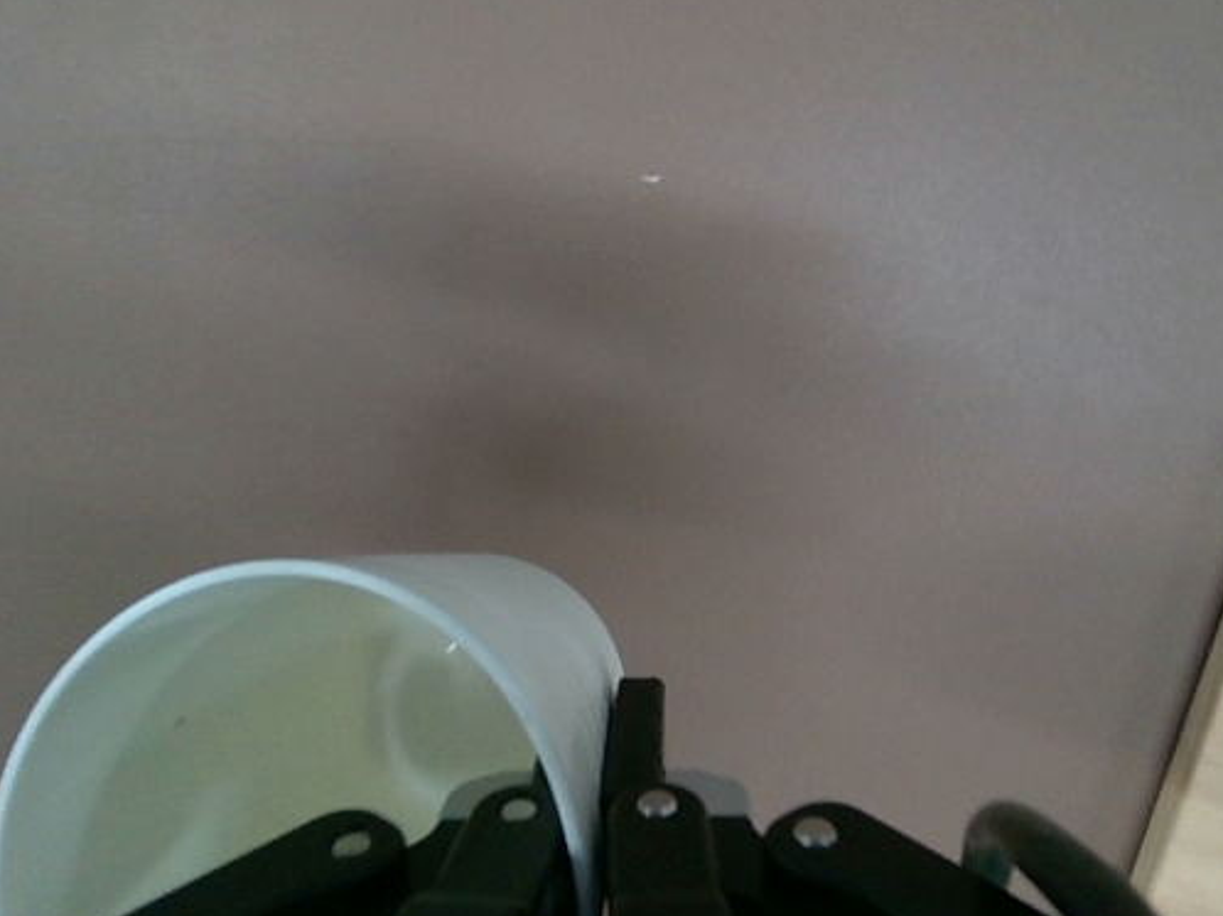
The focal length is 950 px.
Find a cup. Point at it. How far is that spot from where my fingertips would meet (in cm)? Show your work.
Where the fingertips would meet: pixel (608, 728), depth ~ 16.4 cm
Cup: pixel (268, 696), depth ~ 18.1 cm
Ahead = object depth - fingertip depth = 18.1 - 16.4 = 1.7 cm
Right of the fingertips ~ -6.6 cm
Down from the fingertips ~ 0.0 cm
Straight-line distance = sqrt(ahead**2 + right**2 + down**2) = sqrt(1.7**2 + (-6.6)**2 + 0.0**2) = 6.8 cm
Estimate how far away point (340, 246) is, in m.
0.347
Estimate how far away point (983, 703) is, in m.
0.337
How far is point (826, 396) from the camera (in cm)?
33.2
